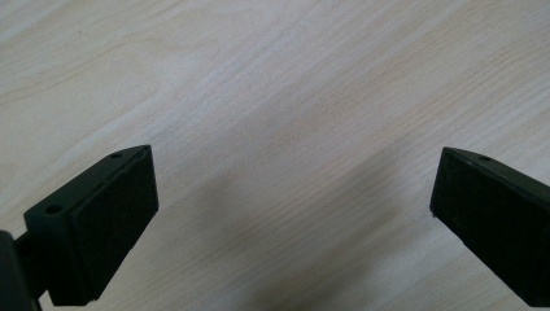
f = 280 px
> Give the depth of the spot at pixel (x=528, y=207) relative to the camera. Roughly is fine.
~6 centimetres
> Tell me how far into the scene the spot at pixel (x=174, y=169) sits, measured from the camera. Roughly is fine.
~12 centimetres
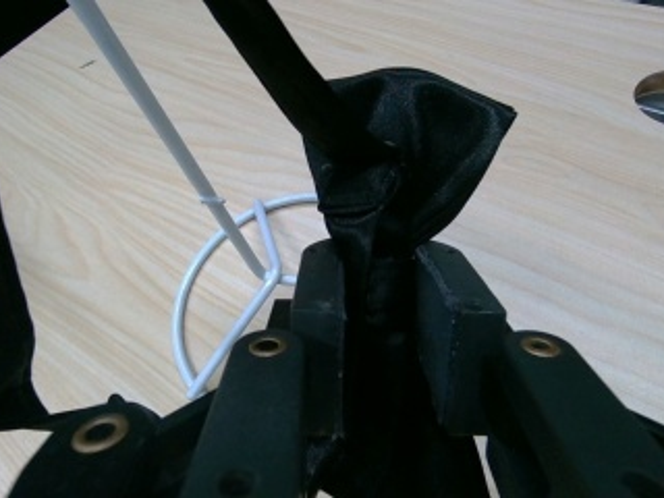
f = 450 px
> Give the depth of the spot at pixel (x=447, y=262) relative to the camera. Roughly is fine.
~9 centimetres
> Tell me how far into the scene the spot at pixel (x=453, y=459) sits, measured from the camera. Roughly is fine.
~8 centimetres
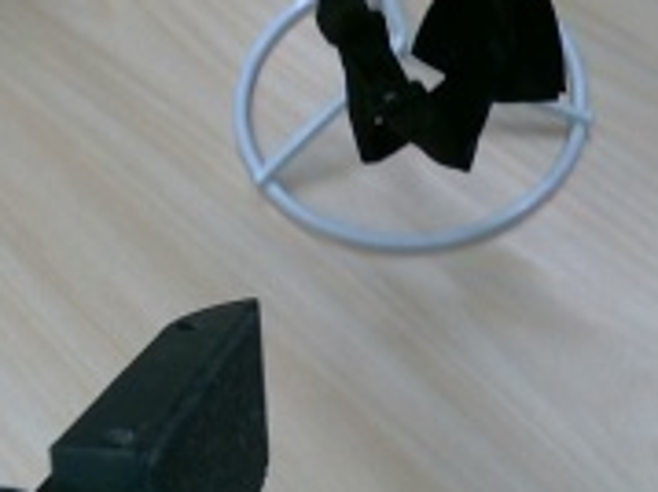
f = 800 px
> Give the depth of the spot at pixel (x=163, y=372) relative to the camera. Roughly is fine.
~9 centimetres
> Tell me how far into the scene the spot at pixel (x=498, y=413) sits, measured from the camera. Roughly is fine.
~25 centimetres
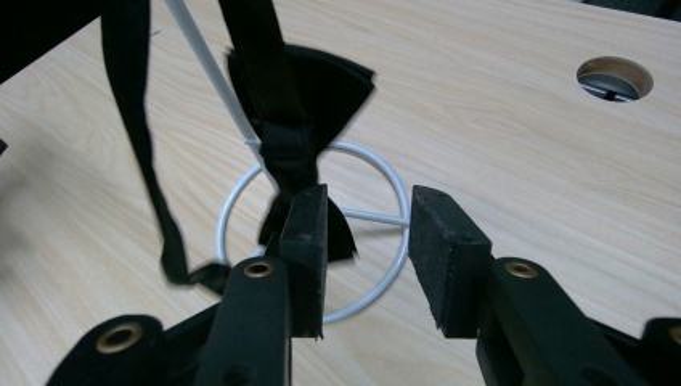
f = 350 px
> Give the depth of the spot at pixel (x=379, y=224) relative to the camera. Roughly is fine.
~24 centimetres
> Tell me how far into the scene the spot at pixel (x=585, y=311) sits, measured from the camera. Roughly is fine.
~19 centimetres
